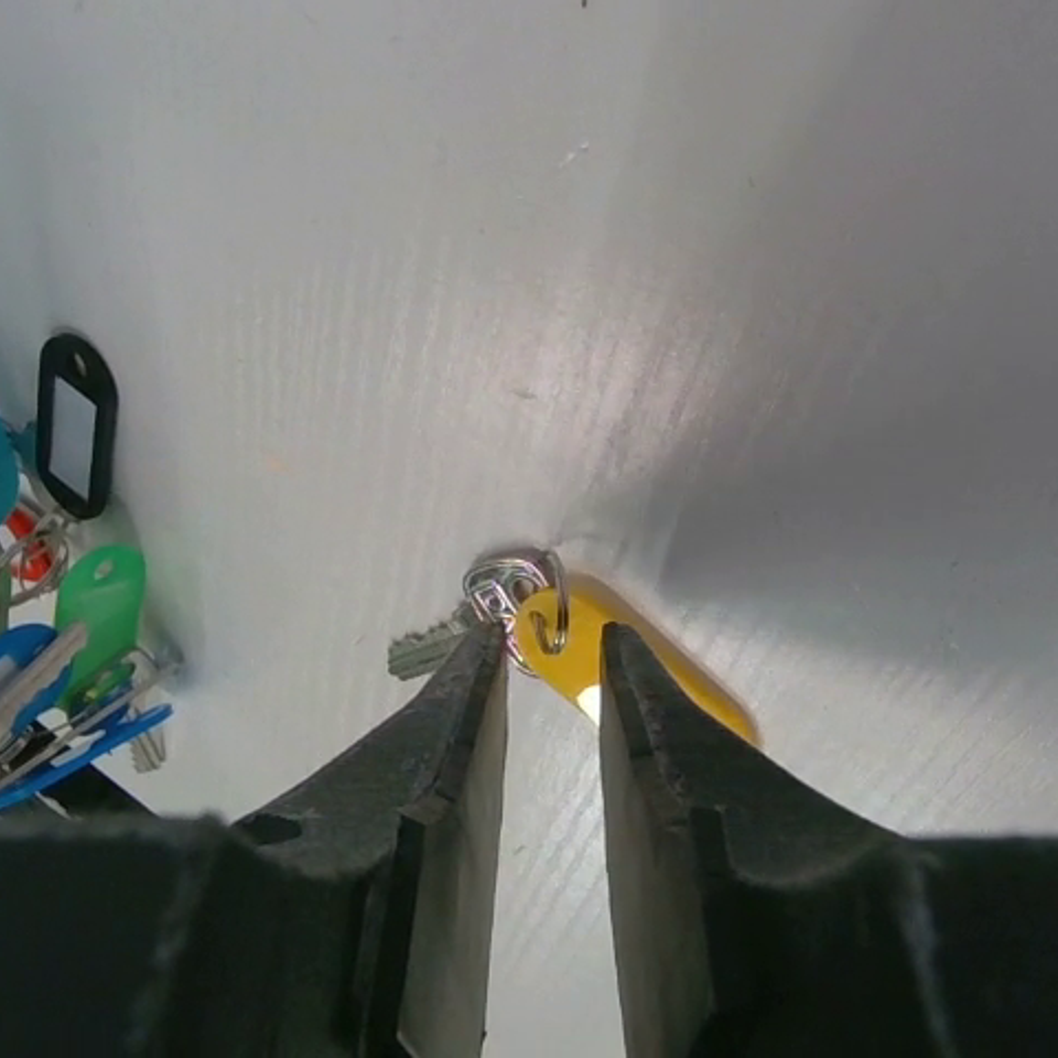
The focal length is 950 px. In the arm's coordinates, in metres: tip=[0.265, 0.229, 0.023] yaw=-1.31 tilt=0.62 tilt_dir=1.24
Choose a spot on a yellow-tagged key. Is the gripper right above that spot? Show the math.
Yellow-tagged key: pixel (602, 600)
Spot straight below the gripper: (599, 586)
Offset right in the picture ≈ 0.002 m
Offset up in the picture ≈ -0.001 m
Picture right, in the arm's axes = (cos(yaw), sin(yaw)) = (cos(-1.31), sin(-1.31)) = (0.258, -0.966)
Picture up, in the arm's axes = (-sin(yaw), cos(yaw)) = (0.966, 0.258)
Move = offset right × picture right + offset up × picture up = 0.002 × (0.258, -0.966) + (-0.001) × (0.966, 0.258) = (0.000, -0.002) m
New position = tip + move = (0.265, 0.229) + (0.000, -0.002) = (0.265, 0.227) m
Length of the move = √(0.000² + (-0.002)²) = 0.002 m
Lined up (within 0.02 m)? 0.002 < 0.02, so yes
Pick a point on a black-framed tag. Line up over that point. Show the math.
Black-framed tag: pixel (76, 419)
Spot straight below the gripper: (599, 586)
Offset right in the picture ≈ -0.132 m
Offset up in the picture ≈ 0.001 m
Picture right, in the arm's axes = (cos(yaw), sin(yaw)) = (cos(-1.31), sin(-1.31)) = (0.258, -0.966)
Picture up, in the arm's axes = (-sin(yaw), cos(yaw)) = (0.966, 0.258)
Move = offset right × picture right + offset up × picture up = -0.132 × (0.258, -0.966) + 0.001 × (0.966, 0.258) = (-0.033, 0.128) m
New position = tip + move = (0.265, 0.229) + (-0.033, 0.128) = (0.232, 0.357) m
Length of the move = √((-0.033)² + 0.128²) = 0.132 m
Lined up before moving (within 0.02 m)? 0.132 ≥ 0.02, so no
